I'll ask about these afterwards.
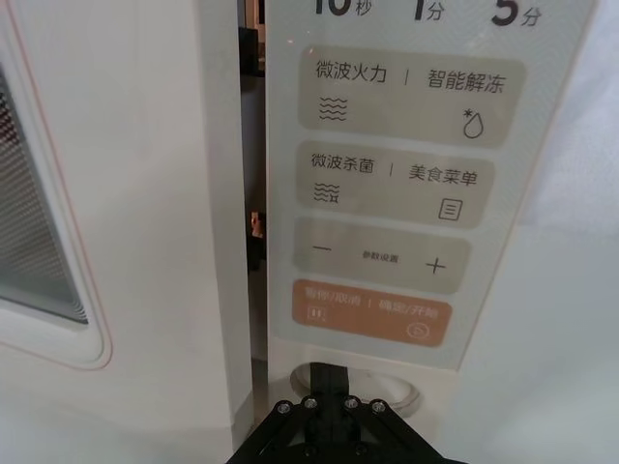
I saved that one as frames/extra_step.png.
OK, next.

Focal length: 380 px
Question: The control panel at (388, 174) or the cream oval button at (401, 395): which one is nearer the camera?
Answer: control panel

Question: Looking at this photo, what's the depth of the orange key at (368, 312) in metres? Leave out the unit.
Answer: 0.143

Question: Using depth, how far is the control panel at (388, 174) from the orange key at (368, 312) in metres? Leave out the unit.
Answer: 0.055

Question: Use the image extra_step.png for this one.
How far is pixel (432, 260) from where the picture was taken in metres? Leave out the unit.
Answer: 0.126

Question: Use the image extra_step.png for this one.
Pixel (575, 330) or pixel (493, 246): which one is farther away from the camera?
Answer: pixel (575, 330)

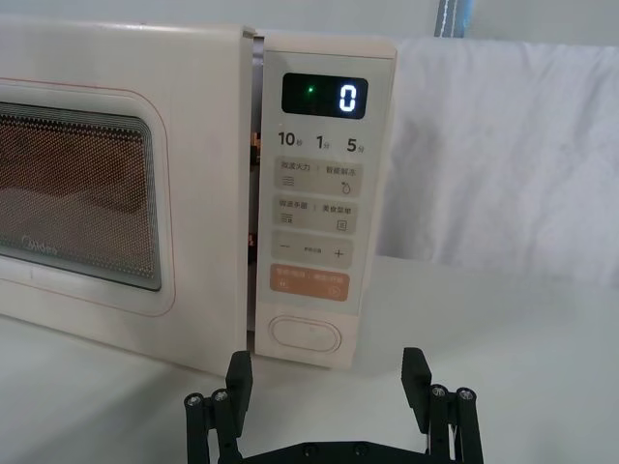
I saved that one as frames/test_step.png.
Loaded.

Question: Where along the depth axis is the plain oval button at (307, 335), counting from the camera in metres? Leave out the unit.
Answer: 0.295

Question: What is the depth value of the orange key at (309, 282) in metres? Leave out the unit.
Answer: 0.277

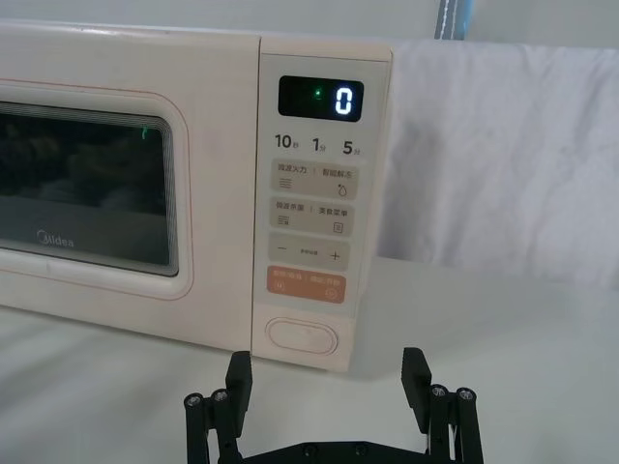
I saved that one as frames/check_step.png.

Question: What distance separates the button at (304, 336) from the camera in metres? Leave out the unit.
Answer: 0.295

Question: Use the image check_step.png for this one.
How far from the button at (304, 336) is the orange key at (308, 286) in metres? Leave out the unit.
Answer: 0.045

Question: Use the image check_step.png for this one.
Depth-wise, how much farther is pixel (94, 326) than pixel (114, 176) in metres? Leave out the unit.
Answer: 0.068

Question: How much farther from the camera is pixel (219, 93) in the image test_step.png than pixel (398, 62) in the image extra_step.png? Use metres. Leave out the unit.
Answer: 0.114

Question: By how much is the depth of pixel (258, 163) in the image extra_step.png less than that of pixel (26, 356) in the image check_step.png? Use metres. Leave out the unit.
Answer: 0.183

